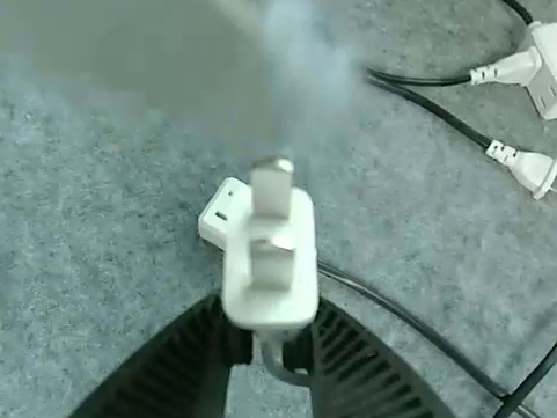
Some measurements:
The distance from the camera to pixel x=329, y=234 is 263 millimetres.
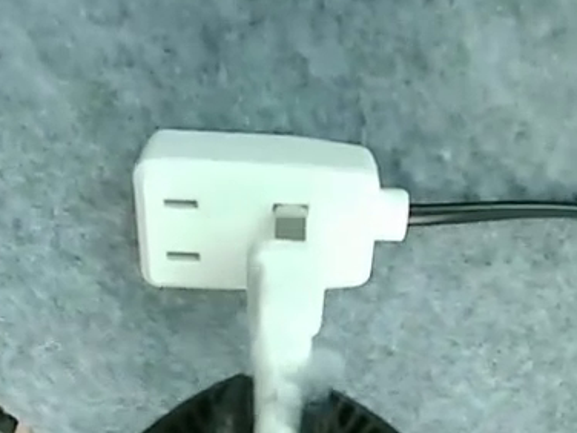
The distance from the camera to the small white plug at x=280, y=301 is 123 millimetres.
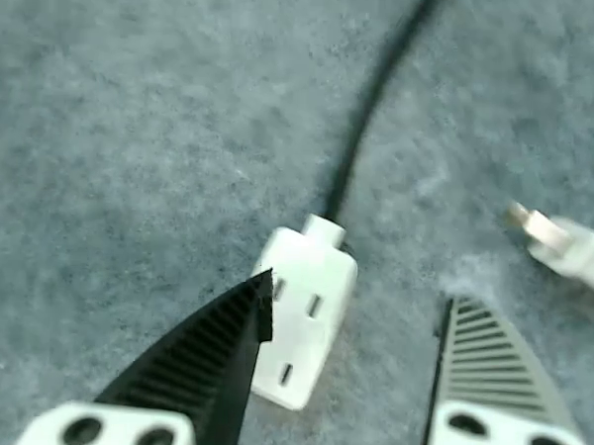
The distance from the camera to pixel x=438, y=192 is 149 millimetres.
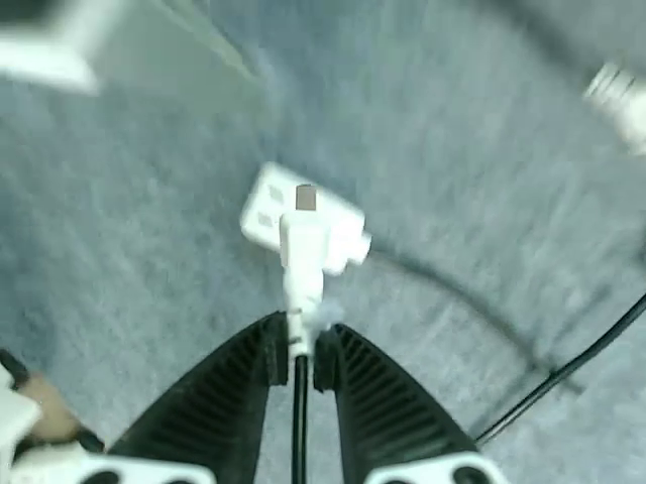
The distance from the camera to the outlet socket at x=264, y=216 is 197 millimetres.
